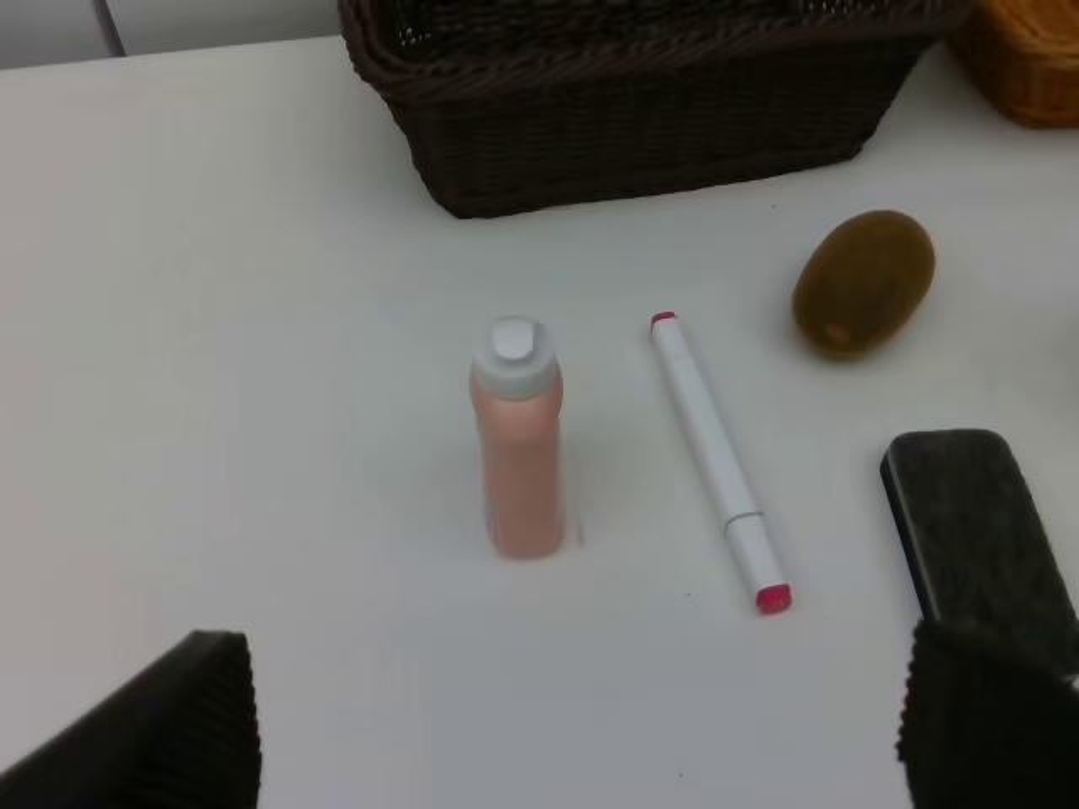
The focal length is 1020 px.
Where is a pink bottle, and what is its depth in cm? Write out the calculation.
Location: (516, 444)
Opposite edges: (480, 438), (561, 437)
Size in pixels = sqrt((561 - 480)**2 + (438 - 437)**2) = 81 px
True size ~ 3.0 cm
Depth = focal length * true size / size in pixels = 1020 * 3.0 / 81 = 37.8 cm
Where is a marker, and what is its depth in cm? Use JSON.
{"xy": [717, 454], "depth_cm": 44.4}
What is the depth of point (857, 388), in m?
0.49
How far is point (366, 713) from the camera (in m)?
0.39
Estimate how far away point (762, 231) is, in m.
0.55
